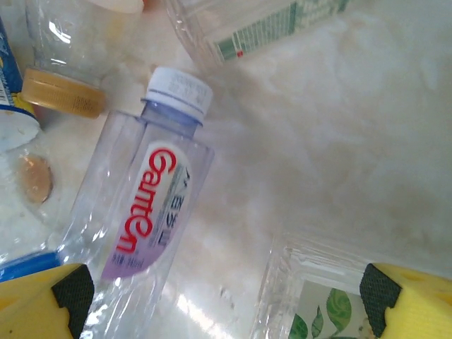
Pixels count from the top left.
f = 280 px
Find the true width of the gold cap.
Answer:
1.9 centimetres
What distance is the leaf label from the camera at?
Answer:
14.9 centimetres
